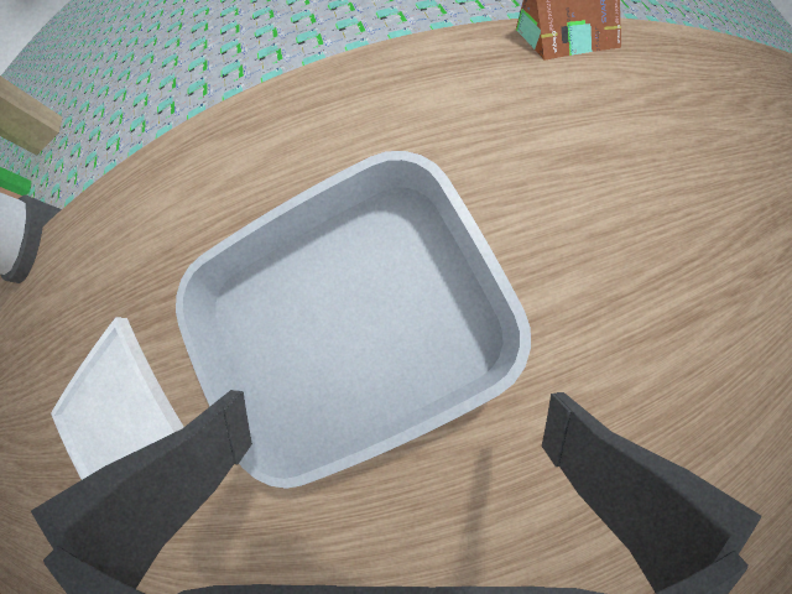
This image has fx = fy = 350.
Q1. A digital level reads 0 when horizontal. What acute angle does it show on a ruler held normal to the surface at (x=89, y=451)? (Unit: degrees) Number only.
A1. 90

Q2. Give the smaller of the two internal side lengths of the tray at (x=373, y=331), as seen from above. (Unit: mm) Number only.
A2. 106

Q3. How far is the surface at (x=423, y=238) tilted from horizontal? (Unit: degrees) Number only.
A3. 0

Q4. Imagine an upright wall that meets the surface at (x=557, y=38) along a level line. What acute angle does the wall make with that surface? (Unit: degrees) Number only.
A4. 32

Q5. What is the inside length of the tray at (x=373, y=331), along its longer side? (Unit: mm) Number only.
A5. 133

